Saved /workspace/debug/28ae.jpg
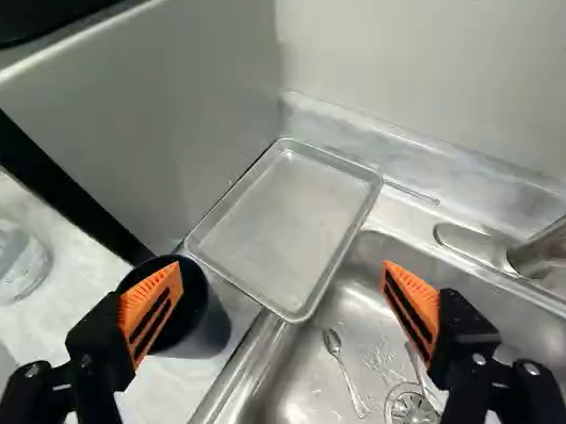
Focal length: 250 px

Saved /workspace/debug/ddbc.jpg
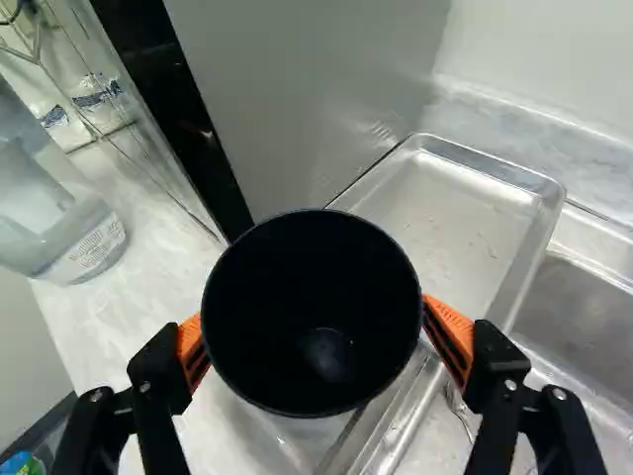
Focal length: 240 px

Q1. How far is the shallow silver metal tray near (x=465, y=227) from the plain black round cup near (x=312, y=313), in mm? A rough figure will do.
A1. 248 mm

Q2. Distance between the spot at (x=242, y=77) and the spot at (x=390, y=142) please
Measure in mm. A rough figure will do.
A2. 269 mm

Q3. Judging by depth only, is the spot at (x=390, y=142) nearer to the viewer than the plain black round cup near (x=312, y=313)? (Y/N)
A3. N

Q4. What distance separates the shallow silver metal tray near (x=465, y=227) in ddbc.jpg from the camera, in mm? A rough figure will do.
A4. 314 mm

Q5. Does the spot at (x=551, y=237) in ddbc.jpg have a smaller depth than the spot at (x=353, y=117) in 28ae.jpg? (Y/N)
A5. Y

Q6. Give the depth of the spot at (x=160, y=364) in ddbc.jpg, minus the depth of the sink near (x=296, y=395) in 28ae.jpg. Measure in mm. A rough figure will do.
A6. -374 mm

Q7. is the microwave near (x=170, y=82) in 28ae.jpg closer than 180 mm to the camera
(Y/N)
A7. N

